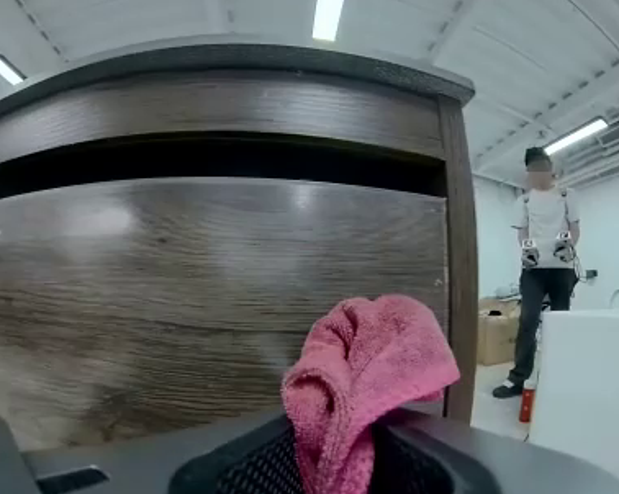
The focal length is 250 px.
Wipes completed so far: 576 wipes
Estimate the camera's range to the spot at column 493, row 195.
356.0 centimetres
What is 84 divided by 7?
It's 12.
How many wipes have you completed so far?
I have completed 576 wipes so far.
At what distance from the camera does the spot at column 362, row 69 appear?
12.4 centimetres
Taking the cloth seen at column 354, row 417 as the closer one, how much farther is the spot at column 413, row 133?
6.0 centimetres
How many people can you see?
I can see one person.
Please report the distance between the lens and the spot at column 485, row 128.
272.1 centimetres
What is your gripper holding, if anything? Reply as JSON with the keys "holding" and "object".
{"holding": true, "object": "pink cloth"}
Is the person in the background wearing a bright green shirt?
No, the person's shirt is white.
